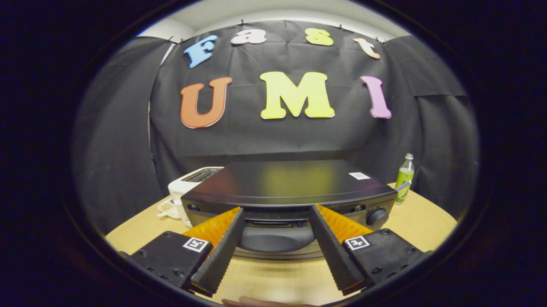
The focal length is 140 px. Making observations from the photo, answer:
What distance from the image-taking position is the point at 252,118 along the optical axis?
0.581m

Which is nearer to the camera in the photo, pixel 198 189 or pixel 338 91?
pixel 198 189

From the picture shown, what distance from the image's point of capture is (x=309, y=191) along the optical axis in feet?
0.572

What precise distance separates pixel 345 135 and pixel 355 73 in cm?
47.2

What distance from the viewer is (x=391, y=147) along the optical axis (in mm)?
579

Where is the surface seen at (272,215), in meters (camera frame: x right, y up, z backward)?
(-0.006, -0.073, -0.143)

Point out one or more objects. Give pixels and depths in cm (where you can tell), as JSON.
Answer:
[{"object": "toaster oven", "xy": [290, 181], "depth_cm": 21.2}, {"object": "desk", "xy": [419, 221]}]

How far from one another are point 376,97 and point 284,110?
532 mm

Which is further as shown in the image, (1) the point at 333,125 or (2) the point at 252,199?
(1) the point at 333,125

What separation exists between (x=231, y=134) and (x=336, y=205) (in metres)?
0.546

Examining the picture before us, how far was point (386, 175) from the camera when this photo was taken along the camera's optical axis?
593 mm

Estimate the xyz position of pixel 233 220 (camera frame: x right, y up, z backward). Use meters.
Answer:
(-0.041, -0.066, -0.115)

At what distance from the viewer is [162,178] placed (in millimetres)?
575

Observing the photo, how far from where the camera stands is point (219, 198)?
0.524 ft

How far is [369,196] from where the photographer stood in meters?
0.140

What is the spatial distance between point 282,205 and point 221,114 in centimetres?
58.4

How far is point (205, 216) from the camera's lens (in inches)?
5.91

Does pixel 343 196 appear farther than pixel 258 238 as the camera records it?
Yes
